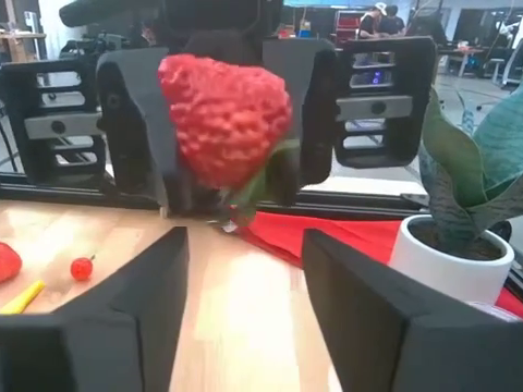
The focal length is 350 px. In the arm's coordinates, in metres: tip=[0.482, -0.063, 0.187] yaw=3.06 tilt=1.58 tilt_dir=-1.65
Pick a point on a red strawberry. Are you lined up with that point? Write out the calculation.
Red strawberry: at (230, 108)
Spot straight below the gripper: (245, 252)
Gap right in the image ≈ -0.008 m
Gap up in the image ≈ -0.012 m (measured parallel to the ground, though from here the point appears above the landing spot)
Image right, in the arm's axes = (cos(yaw), sin(yaw)) = (cos(3.06), sin(3.06)) = (-0.997, 0.082)
Image up, in the arm's axes = (-sin(yaw), cos(yaw)) = (-0.082, -0.997)
Move = gap right × image right + gap up × image up = -0.008 × (-0.997, 0.082) + (-0.012) × (-0.082, -0.997) = (0.009, 0.011) m
New position = tip + move = (0.482, -0.063) + (0.009, 0.011) = (0.491, -0.052) m
Distance to move = √(0.009² + 0.011²) = 0.014 m
Lined up (within 0.02 m)? 0.014 < 0.02, so yes
